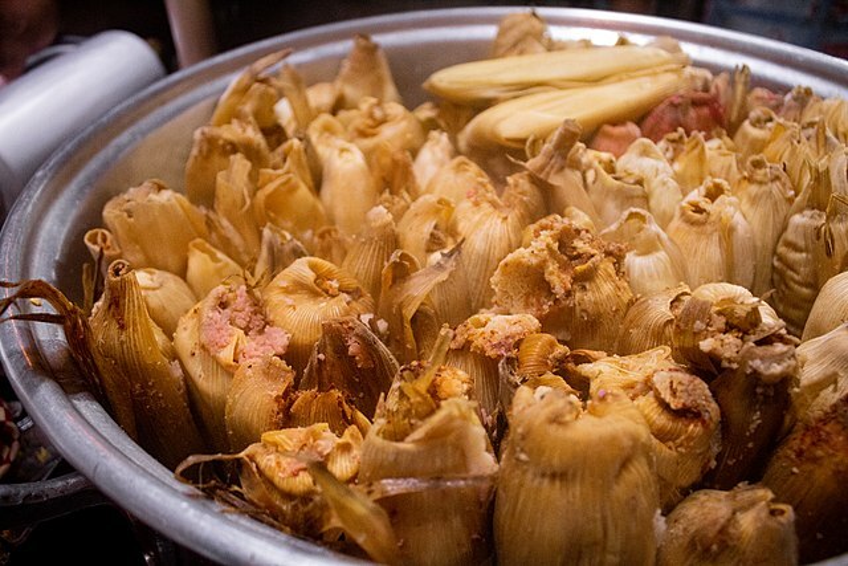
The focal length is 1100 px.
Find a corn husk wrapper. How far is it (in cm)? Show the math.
Location: (546, 72)
Edges: (424, 85), (684, 56)
Size in pixels = sqrt((684 - 424)^2 + (85 - 56)^2) = 262 px
Physical size ≈ 16.0 cm
Depth = focal length * physical size / size in pixels = 1100 * 16.0 / 262 = 67.2 cm
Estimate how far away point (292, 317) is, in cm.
52.4
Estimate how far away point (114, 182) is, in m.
0.627
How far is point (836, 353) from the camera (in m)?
0.471
